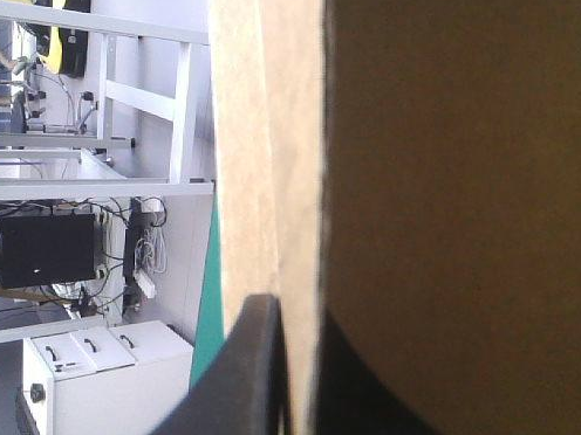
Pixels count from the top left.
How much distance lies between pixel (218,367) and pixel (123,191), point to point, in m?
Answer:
1.570 m
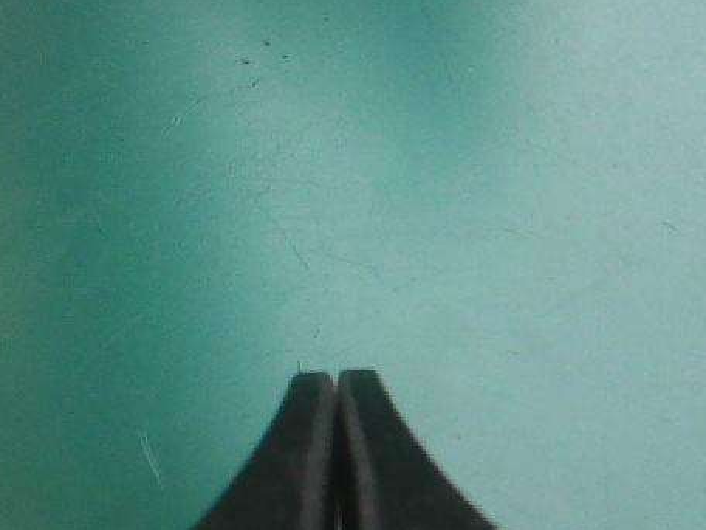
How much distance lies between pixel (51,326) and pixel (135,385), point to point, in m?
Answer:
0.038 m
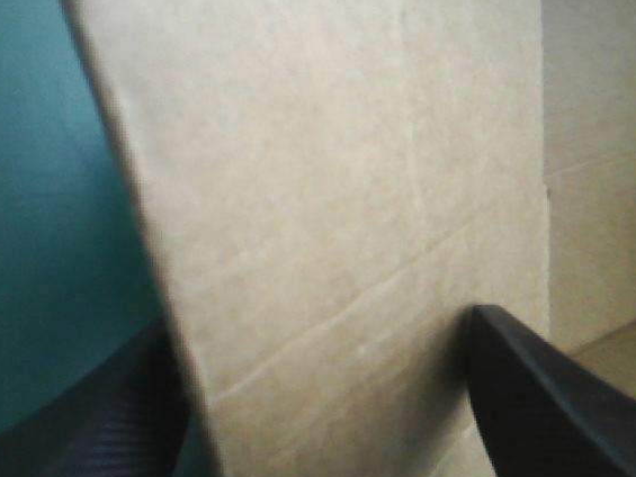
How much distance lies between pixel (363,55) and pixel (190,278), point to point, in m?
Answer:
0.044 m
